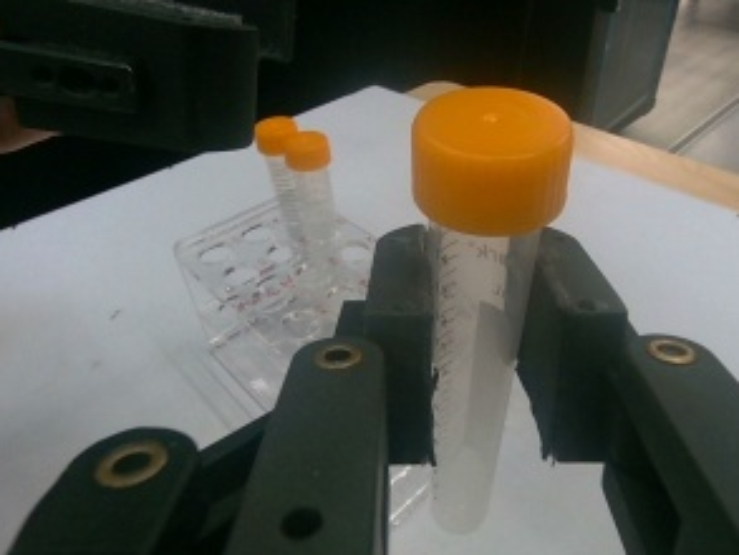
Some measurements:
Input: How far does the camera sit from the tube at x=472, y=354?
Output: 0.086 meters
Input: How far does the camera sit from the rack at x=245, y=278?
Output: 0.268 meters
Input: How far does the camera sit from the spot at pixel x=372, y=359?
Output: 0.072 meters
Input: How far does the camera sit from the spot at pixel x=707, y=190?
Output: 0.449 meters
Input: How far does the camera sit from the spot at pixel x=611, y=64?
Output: 1.558 meters
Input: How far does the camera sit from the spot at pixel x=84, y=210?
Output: 0.455 meters
